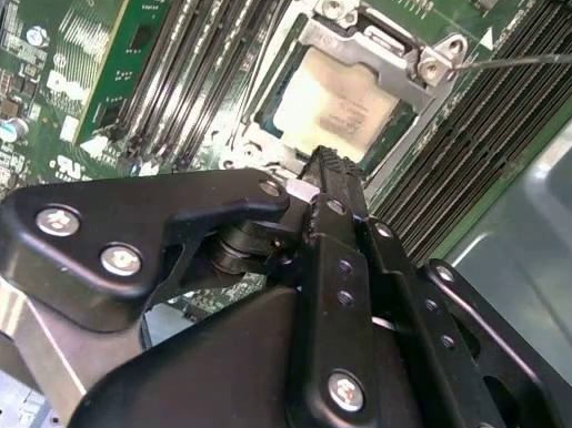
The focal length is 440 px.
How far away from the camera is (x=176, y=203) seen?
0.090 metres

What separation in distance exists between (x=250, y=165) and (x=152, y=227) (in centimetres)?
12.3

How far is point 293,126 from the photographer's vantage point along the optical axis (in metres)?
0.187

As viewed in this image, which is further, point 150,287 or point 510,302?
point 510,302

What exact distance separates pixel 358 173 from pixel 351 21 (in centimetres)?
6.1

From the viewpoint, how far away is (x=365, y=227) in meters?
0.126

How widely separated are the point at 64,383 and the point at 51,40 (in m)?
0.165

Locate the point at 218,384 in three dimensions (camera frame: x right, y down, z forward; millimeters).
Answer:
(-9, 24, 62)

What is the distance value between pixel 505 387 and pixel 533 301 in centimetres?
8.3

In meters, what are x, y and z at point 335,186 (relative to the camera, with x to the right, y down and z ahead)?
(0.016, -0.009, 0.140)

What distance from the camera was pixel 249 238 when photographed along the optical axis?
0.108m

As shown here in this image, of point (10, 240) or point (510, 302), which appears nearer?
point (10, 240)

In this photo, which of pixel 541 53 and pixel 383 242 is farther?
pixel 541 53

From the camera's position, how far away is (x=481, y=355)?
10.2 cm

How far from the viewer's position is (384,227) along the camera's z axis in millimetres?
130

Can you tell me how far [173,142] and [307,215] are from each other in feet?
0.331

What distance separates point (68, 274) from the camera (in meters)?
0.064

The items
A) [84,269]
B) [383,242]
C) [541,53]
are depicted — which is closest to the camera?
[84,269]

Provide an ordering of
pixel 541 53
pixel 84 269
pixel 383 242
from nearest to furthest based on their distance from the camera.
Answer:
pixel 84 269 → pixel 383 242 → pixel 541 53

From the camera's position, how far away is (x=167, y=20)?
17.1 cm

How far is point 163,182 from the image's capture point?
0.309 ft

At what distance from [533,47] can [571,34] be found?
15 millimetres

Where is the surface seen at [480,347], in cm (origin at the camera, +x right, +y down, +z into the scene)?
(4.6, 3.2, 10.3)
